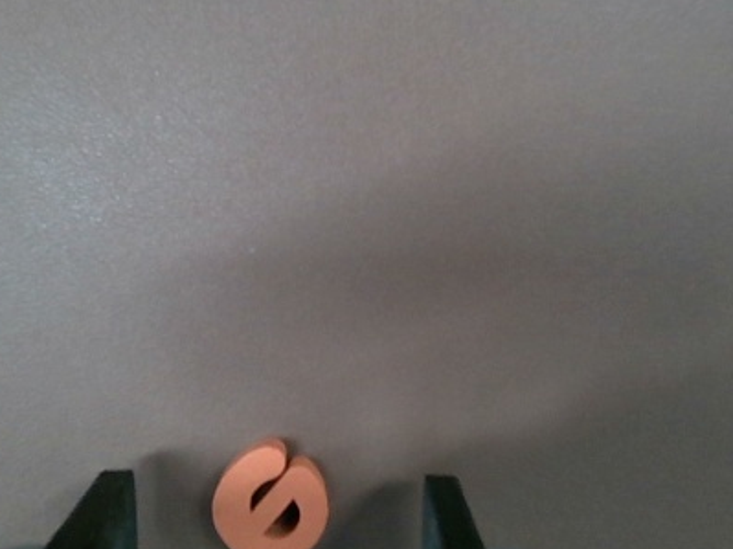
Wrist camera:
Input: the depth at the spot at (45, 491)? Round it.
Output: The camera is 16 centimeters from the spot at (45, 491).
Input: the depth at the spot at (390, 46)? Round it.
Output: The camera is 16 centimeters from the spot at (390, 46).
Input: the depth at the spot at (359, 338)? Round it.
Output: The camera is 16 centimeters from the spot at (359, 338).
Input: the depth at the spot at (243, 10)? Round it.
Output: The camera is 16 centimeters from the spot at (243, 10).
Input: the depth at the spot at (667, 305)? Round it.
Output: The camera is 17 centimeters from the spot at (667, 305).
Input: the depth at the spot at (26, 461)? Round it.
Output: The camera is 16 centimeters from the spot at (26, 461).
